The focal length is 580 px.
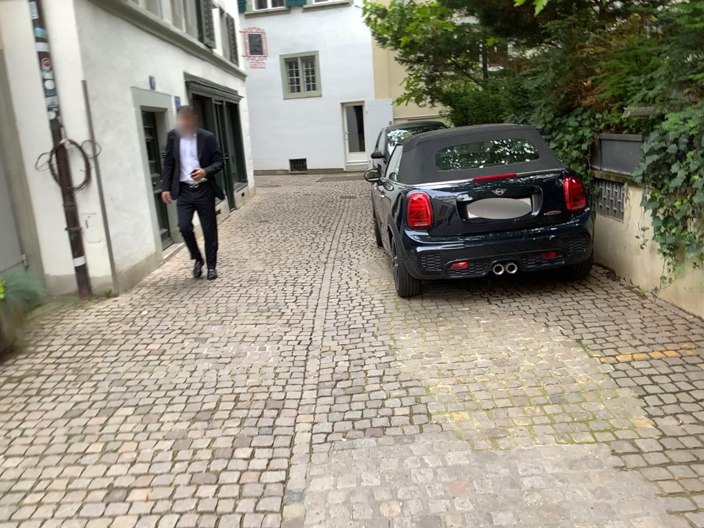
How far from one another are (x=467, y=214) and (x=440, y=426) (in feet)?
7.16

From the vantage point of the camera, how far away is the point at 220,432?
3.05m

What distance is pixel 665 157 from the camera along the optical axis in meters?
4.01

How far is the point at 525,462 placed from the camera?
2.52m

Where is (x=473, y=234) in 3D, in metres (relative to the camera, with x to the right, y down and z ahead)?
(1.01, -0.24, 4.62)

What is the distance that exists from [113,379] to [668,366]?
3358 millimetres

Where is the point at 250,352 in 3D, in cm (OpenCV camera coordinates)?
(-68, 62, 412)

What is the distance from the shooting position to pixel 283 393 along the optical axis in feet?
11.3

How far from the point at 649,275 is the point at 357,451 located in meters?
3.00

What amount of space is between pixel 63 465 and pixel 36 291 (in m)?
2.13

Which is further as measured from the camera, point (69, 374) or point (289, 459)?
point (69, 374)

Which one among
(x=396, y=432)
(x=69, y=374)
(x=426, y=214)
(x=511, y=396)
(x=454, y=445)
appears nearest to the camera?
(x=454, y=445)

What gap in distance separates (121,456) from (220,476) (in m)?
0.57

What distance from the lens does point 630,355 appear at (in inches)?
135

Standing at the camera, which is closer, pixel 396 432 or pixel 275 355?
pixel 396 432

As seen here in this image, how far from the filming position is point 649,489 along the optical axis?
226cm

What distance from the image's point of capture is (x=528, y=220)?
15.5 ft

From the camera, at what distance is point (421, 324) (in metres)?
4.32

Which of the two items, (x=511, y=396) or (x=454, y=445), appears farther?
(x=511, y=396)

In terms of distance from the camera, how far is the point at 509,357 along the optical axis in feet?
11.8

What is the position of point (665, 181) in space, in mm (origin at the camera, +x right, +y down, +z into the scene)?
(2191, -568, 4004)

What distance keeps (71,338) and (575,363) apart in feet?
12.3

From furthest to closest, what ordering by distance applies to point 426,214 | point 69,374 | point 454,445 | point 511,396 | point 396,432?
point 426,214 → point 69,374 → point 511,396 → point 396,432 → point 454,445
